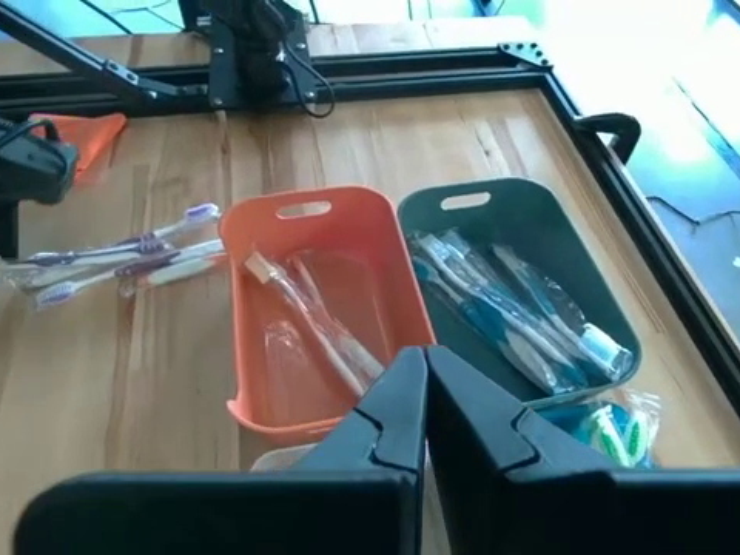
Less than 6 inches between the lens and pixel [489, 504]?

Yep.

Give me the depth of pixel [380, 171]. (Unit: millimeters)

Pixel [380, 171] sits about 563 millimeters away.

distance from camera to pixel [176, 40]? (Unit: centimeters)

70 centimeters.

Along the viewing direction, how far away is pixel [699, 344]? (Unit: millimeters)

441 millimeters from the camera.

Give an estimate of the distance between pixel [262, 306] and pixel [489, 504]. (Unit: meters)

Best guess: 0.39 meters.

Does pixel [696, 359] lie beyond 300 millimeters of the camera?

Yep.

